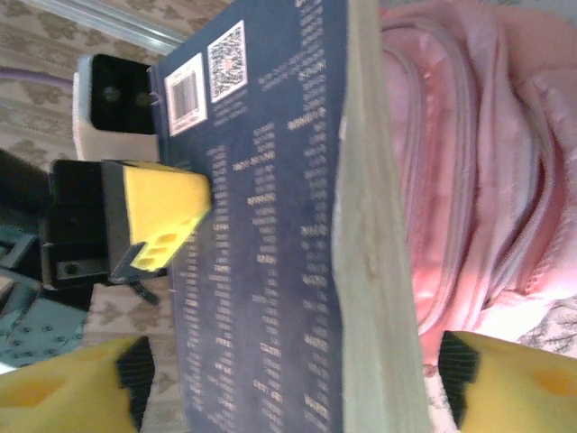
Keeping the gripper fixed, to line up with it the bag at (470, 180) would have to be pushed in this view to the left.
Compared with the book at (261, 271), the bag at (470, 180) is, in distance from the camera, farther.
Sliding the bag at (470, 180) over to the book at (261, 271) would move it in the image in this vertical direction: down.
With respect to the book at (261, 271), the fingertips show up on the right side of the frame.
